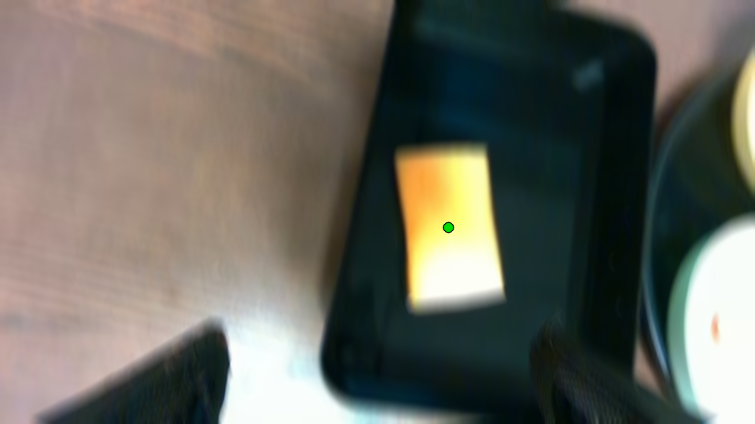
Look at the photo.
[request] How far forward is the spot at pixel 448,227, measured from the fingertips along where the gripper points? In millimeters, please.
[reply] Approx. 133 mm.
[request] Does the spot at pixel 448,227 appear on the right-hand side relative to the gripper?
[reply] Yes.
